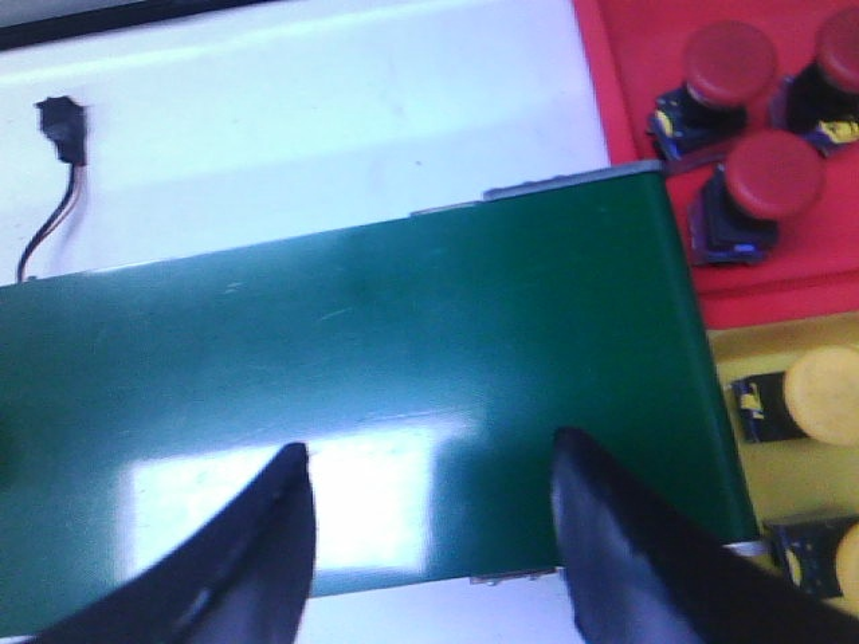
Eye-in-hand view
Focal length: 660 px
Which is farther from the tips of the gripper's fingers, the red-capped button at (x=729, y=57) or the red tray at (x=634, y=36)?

red tray

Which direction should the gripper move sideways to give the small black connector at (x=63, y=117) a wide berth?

right

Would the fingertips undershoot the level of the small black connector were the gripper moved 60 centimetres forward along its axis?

no

